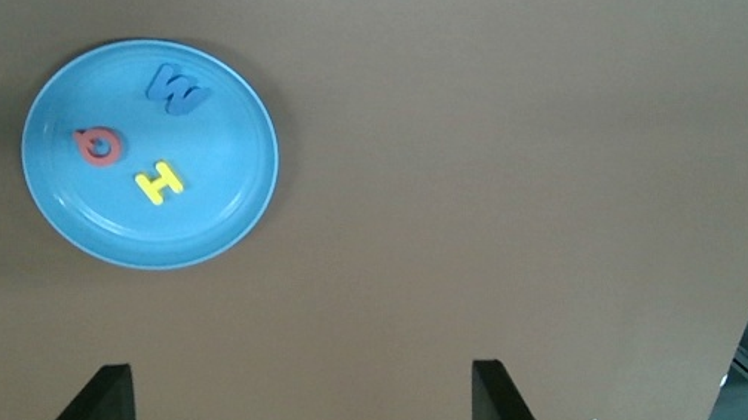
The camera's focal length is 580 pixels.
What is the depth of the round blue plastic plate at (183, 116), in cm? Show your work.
Real span ≈ 19.6 cm
Edges: (23, 154), (278, 154)
Apparent span = 278 - 23 = 255 px
Depth = focal length · real span / apparent span = 580 · 19.6 / 255 = 44.6 cm
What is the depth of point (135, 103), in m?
0.459
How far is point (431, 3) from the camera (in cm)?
48.1
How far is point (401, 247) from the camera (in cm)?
56.5
